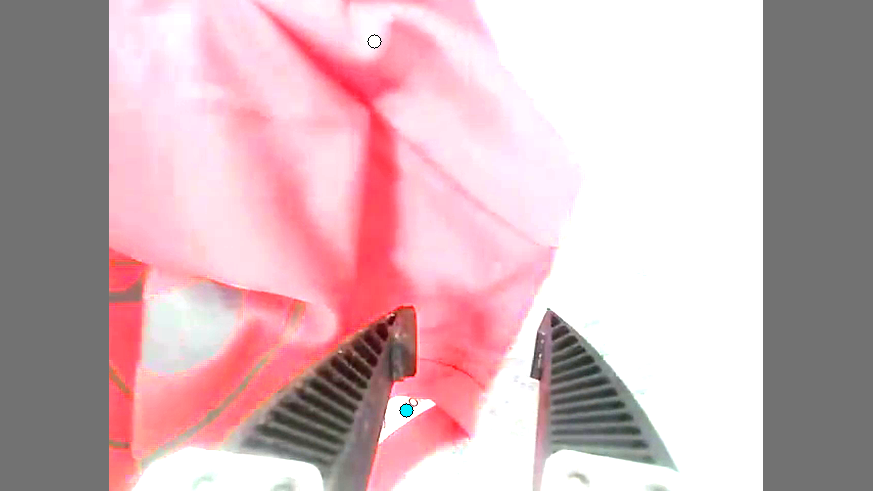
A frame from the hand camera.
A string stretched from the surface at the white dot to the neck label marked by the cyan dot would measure 12.5 cm.
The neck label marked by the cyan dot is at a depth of 16.6 cm.
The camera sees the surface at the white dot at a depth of 14.3 cm.
